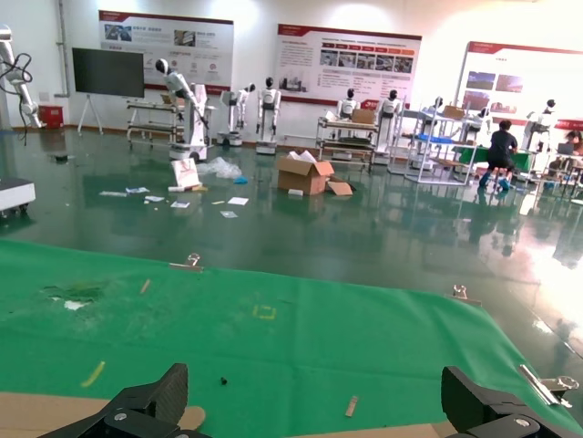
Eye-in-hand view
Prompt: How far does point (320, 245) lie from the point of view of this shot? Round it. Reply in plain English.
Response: About 3.2m.

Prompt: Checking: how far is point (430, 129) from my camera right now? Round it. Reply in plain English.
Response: It's 5.6m away.

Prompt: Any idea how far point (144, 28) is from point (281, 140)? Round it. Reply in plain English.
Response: Roughly 3.3m in a straight line.

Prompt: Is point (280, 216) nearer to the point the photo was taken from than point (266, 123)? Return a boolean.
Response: true

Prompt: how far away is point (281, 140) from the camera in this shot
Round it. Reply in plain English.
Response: That's 6.9m.

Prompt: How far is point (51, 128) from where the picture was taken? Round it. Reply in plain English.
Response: Around 7.0m.

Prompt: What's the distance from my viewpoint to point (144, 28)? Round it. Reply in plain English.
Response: Point (144, 28) sits about 6.6m away.

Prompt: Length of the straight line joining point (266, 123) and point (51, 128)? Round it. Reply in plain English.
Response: About 4.3m.

